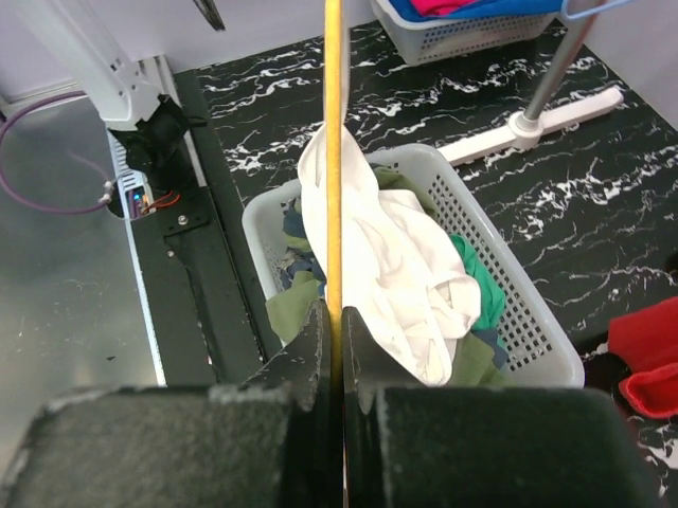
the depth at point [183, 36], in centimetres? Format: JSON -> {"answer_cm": 76.5}
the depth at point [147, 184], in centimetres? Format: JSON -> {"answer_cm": 64.4}
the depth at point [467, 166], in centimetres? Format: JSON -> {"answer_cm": 65.1}
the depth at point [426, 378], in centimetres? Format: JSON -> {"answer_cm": 32.5}
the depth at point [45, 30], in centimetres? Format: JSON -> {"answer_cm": 40.1}
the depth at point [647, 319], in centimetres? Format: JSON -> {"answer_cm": 39.5}
